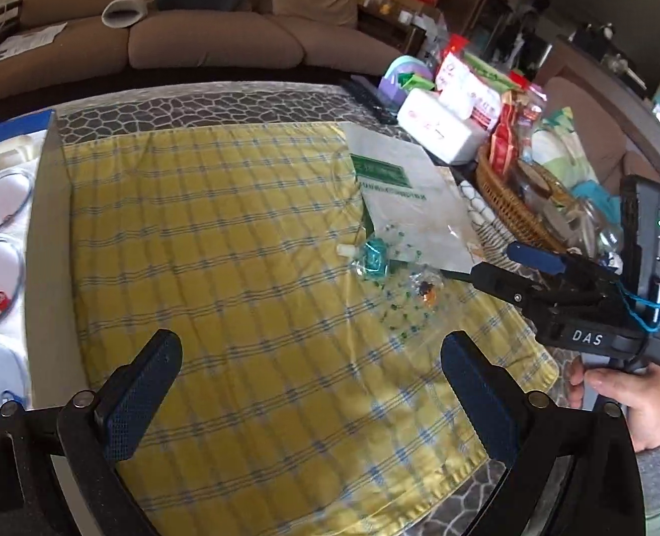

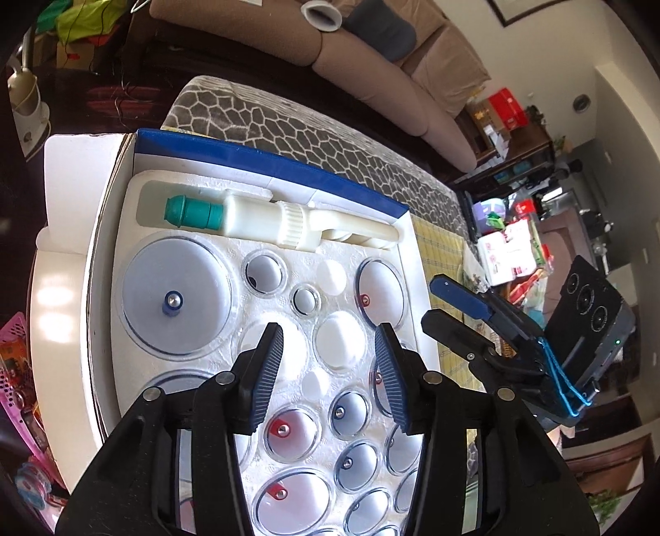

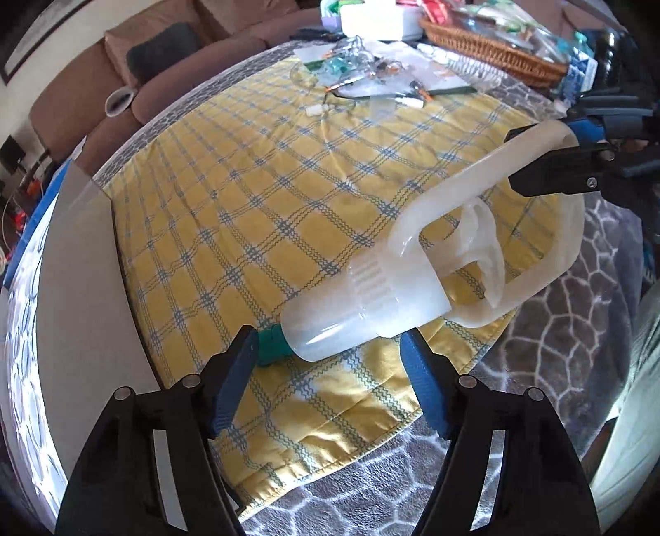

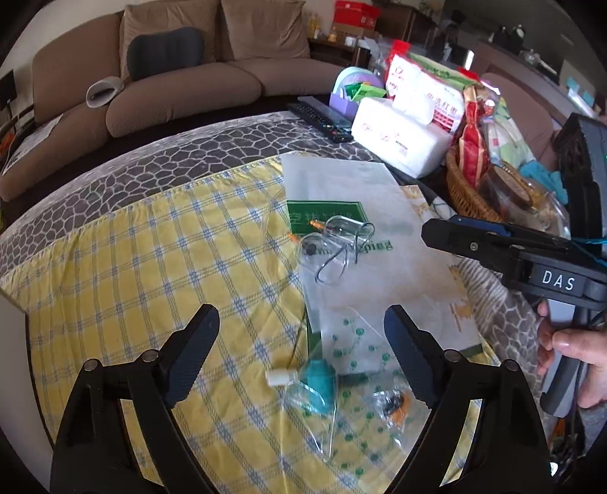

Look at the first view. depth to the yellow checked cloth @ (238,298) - 26.1 centimeters
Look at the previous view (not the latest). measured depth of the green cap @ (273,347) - 12.7 centimeters
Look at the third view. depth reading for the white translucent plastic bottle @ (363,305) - 9.8 centimeters
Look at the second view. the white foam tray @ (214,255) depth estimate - 14.5 centimeters
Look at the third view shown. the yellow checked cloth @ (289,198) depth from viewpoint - 19.8 centimeters
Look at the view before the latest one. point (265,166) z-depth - 22.4 centimeters
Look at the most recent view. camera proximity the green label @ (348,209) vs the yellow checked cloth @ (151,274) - the yellow checked cloth
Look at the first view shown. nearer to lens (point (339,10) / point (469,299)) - point (469,299)
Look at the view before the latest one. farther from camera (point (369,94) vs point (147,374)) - point (369,94)
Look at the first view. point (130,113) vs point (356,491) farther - point (130,113)
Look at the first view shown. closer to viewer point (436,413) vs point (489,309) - point (436,413)
